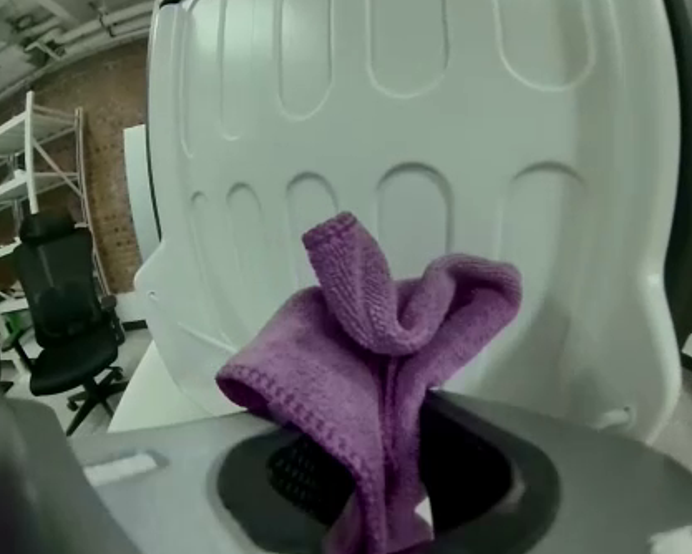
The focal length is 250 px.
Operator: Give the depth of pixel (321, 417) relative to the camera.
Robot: 7.5 centimeters.
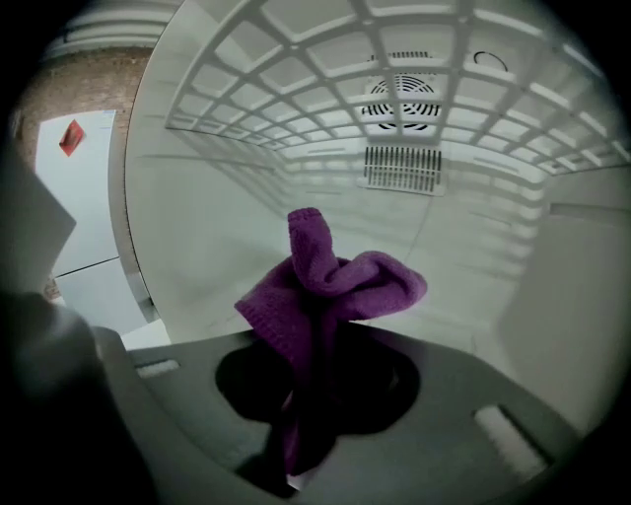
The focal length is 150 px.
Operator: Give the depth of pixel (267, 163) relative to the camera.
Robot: 18.9 centimeters.
